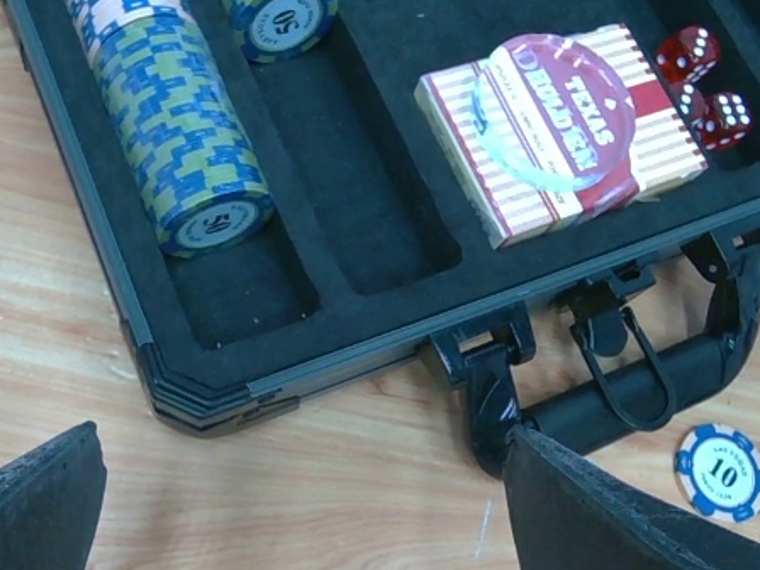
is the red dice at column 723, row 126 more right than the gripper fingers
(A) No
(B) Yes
B
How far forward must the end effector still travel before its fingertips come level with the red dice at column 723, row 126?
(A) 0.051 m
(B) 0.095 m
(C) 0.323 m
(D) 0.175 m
D
